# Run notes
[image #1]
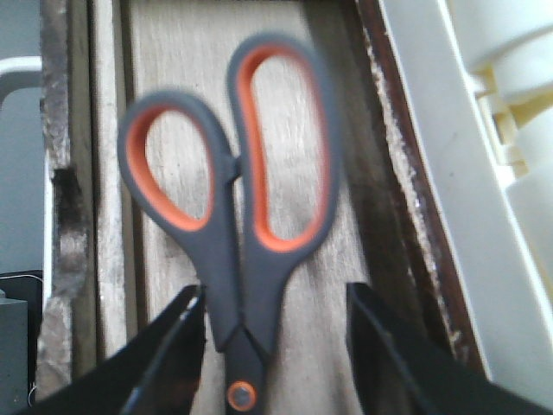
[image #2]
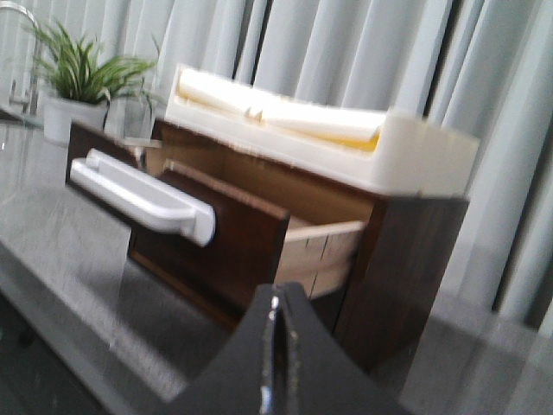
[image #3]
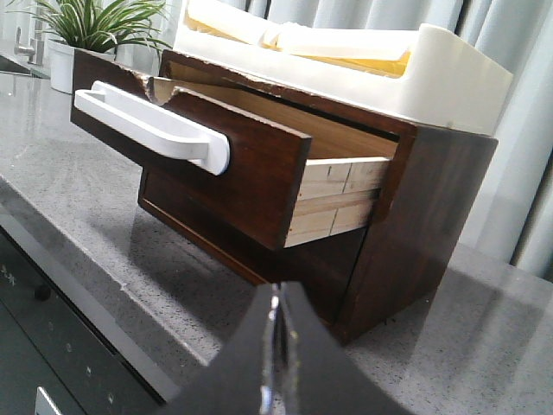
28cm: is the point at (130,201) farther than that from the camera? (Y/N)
Y
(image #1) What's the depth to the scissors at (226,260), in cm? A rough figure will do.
13
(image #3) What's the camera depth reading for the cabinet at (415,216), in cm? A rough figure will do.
41
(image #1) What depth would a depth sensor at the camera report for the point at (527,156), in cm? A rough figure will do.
11
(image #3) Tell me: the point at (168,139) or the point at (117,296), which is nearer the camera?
point at (168,139)
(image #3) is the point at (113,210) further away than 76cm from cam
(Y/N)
N
